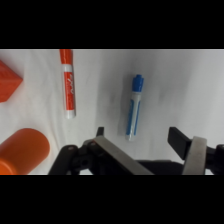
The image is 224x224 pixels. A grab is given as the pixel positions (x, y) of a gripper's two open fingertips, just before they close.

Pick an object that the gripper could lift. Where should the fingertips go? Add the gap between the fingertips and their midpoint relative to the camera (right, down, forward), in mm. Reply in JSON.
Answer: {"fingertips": [[122, 107], [143, 109]], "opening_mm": 40, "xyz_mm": [39, -9, 229]}

